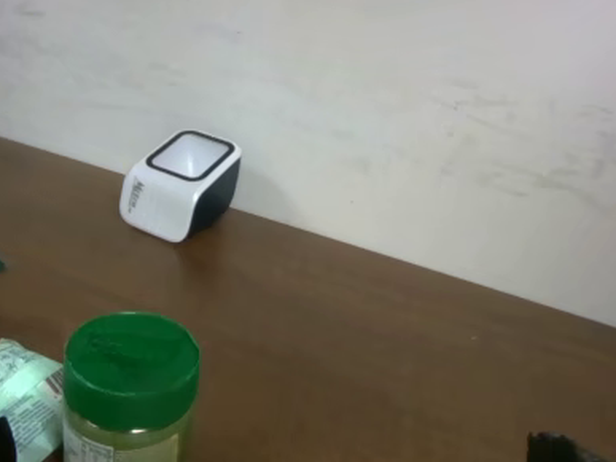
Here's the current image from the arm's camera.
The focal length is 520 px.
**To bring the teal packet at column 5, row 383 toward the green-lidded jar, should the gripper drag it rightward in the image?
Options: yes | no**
yes

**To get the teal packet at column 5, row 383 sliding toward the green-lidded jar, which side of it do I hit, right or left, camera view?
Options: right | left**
left

